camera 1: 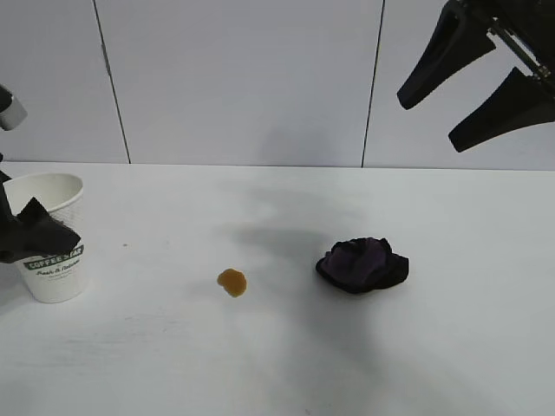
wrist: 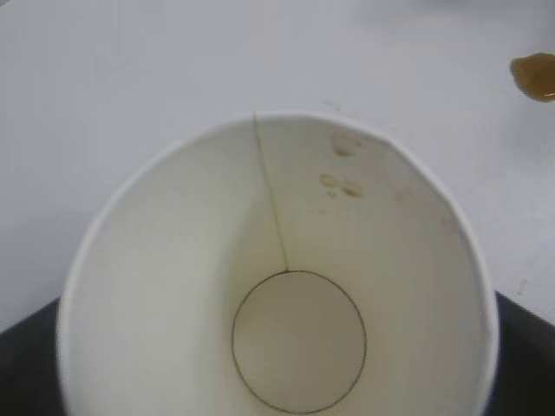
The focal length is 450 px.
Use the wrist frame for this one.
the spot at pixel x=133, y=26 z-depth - 264 mm
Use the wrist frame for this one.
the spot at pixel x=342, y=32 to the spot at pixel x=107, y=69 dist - 134 mm
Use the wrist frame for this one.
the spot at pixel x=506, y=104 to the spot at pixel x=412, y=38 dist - 59 mm
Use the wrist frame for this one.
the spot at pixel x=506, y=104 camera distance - 219 mm
